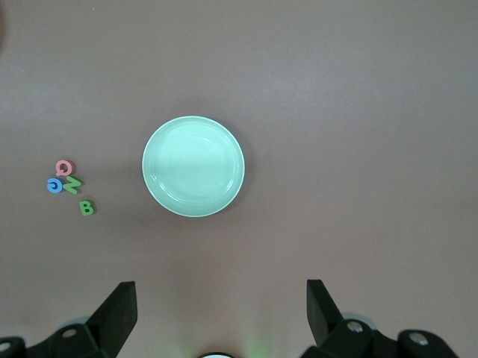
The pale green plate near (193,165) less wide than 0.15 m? nope
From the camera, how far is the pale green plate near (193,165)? 58.0 cm
